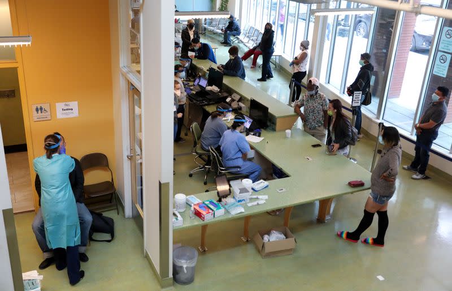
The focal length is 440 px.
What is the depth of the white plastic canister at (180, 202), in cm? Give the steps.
Endpoints: (180, 193), (180, 212)
Physical size ~ 21.7 cm
Size in the image = 212 - 193 = 19 px
Distance from the camera = focal length * physical size / size in the image = 440 * 21.7 / 19 = 502.5 cm
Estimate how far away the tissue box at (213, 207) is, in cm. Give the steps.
Endpoints: (209, 199), (220, 215)
Physical size ~ 22.7 cm
Size in the image = sqrt((220 - 209)**2 + (215 - 199)**2) = 19 px
Distance from the camera = focal length * physical size / size in the image = 440 * 22.7 / 19 = 525.7 cm
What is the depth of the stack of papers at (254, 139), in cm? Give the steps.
Endpoints: (245, 136), (262, 140)
Physical size ~ 28.1 cm
Size in the image = sqrt((262 - 245)**2 + (140 - 136)**2) = 17 px
Distance from the camera = focal length * physical size / size in the image = 440 * 28.1 / 17 = 727.3 cm
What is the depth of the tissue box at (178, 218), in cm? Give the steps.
Endpoints: (175, 209), (175, 227)
Physical size ~ 19.6 cm
Size in the image = 227 - 209 = 18 px
Distance from the camera = focal length * physical size / size in the image = 440 * 19.6 / 18 = 479.1 cm
